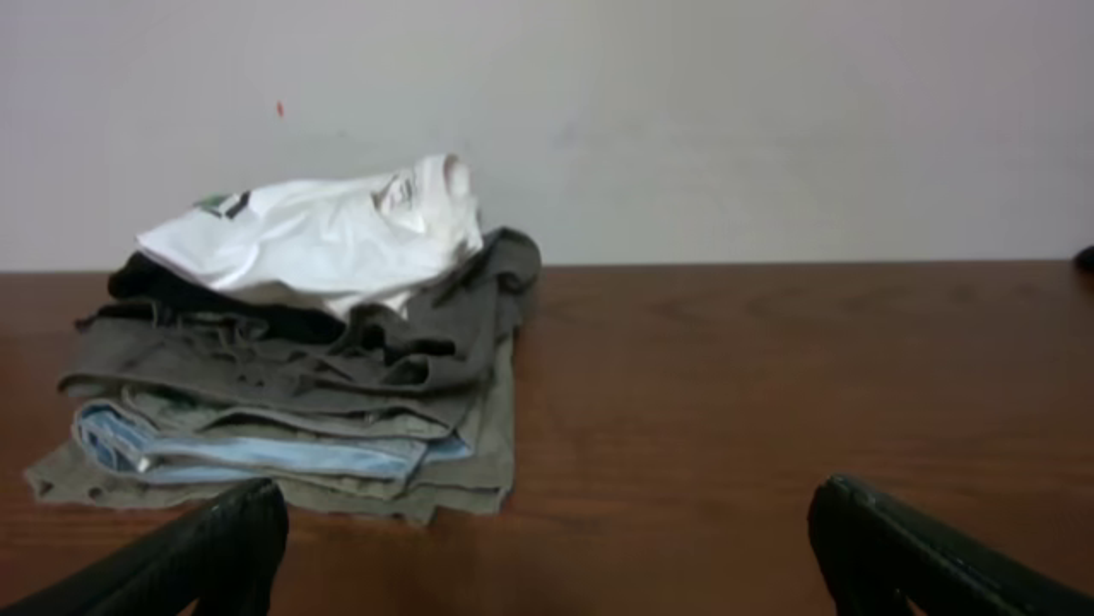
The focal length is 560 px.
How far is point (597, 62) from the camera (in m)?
0.531
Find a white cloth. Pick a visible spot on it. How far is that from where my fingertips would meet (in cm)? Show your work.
Where the fingertips would meet: at (546, 505), depth ≈ 9.5 cm
White cloth: at (329, 247), depth ≈ 36.9 cm
Forward = object depth − fingertip depth = 36.9 − 9.5 = 27.4 cm
Right of the fingertips ≈ -14.8 cm
Down from the fingertips ≈ -7.5 cm
Distance = √(forward² + right² + down²) = √(27.4² + (-14.8)² + (-7.5)²) = 32.0 cm
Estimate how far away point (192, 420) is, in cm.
31.8
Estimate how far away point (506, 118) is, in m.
0.549
